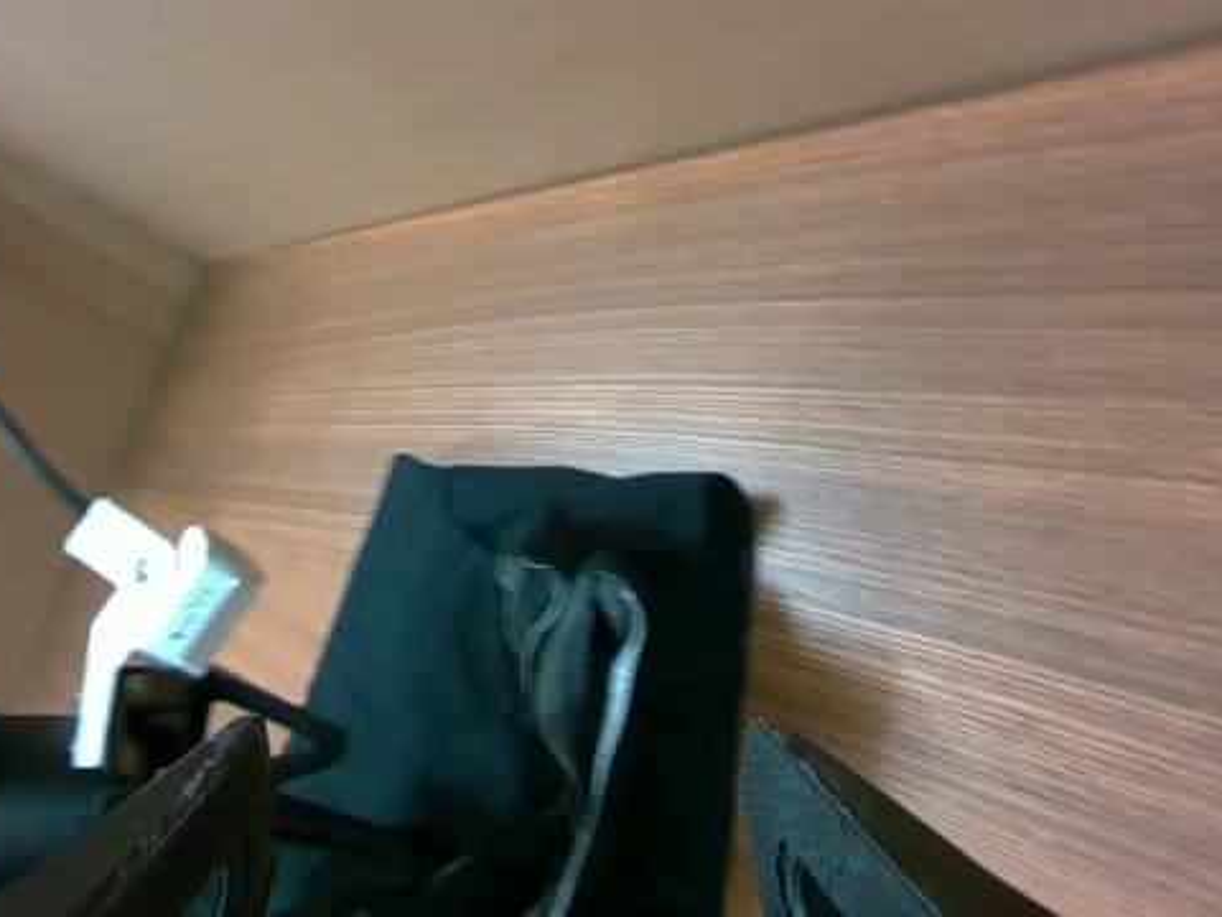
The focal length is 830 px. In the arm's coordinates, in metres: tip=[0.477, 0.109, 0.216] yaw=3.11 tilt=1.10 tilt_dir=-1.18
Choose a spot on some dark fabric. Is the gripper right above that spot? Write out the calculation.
Dark fabric: at (446, 767)
Going straight down, the gripper lands at: (1008, 863)
Error right in the image ≈ -0.223 m
Error up in the image ≈ 0.047 m
Image right, in the arm's axes = (cos(yaw), sin(yaw)) = (cos(3.11), sin(3.11)) = (-1.000, 0.032)
Image up, in the arm's axes = (-sin(yaw), cos(yaw)) = (-0.032, -1.000)
Move = error right * image right + error up * image up = -0.223 * (-1.000, 0.032) + 0.047 * (-0.032, -1.000) = (0.221, -0.054) m
New position = tip + move = (0.477, 0.109) + (0.221, -0.054) = (0.698, 0.055) m
Length of the move = sqrt(0.221^2 + (-0.054)^2) = 0.228 m
Lined up (within 0.02 m)? 0.228 >= 0.02, so no
